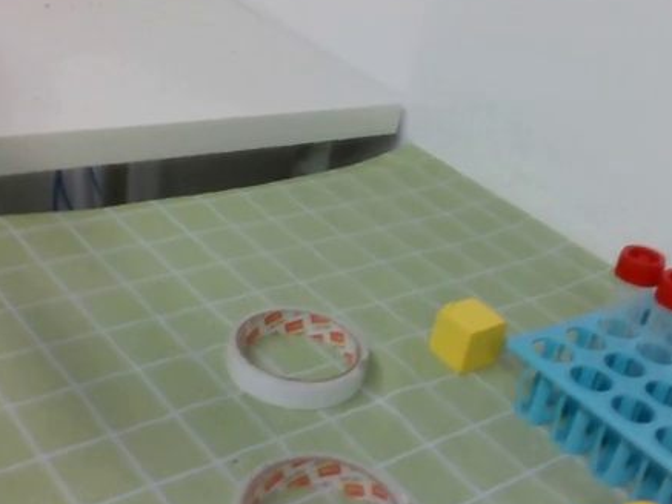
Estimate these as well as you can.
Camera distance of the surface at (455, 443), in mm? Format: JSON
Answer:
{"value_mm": 580}
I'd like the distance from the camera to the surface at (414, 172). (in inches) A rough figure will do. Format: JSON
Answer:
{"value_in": 37}
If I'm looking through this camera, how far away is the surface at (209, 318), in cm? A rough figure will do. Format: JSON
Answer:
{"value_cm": 67}
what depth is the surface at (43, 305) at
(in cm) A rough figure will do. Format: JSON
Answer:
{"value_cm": 65}
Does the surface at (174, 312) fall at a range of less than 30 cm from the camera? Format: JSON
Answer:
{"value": false}
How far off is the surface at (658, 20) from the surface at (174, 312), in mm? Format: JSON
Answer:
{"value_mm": 432}
